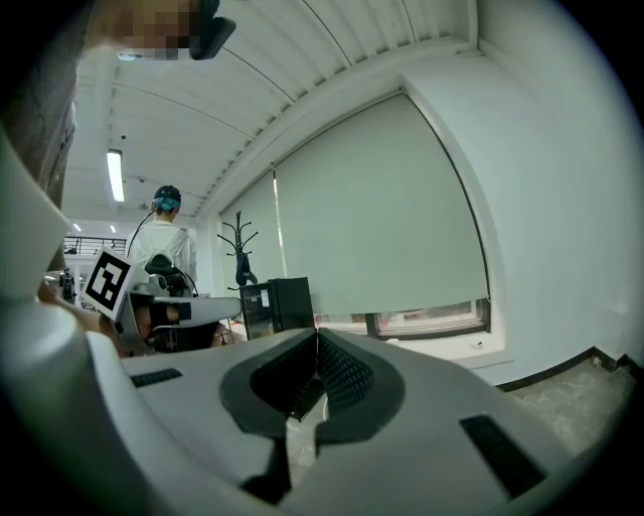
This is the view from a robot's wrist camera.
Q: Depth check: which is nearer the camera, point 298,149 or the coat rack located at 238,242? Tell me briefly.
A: Looks like the coat rack located at 238,242.
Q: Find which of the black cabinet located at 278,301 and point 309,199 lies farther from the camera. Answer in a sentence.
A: The farther one is point 309,199.
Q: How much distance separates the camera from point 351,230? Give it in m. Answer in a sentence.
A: The camera is 1.22 metres from point 351,230.
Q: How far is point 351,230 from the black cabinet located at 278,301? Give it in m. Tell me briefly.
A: roughly 0.78 metres
